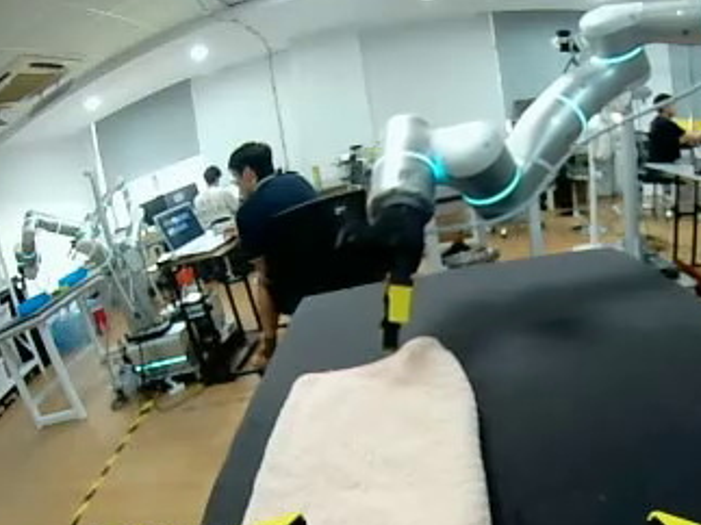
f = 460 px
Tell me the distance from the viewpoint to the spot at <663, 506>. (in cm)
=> 25.5 cm
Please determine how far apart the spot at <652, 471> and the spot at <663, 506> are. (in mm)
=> 41 mm
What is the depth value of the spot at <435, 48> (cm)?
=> 406.2 cm
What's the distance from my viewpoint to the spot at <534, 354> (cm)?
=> 52.5 cm
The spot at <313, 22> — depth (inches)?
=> 148.7 in
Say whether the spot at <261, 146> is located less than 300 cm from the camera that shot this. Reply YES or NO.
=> YES
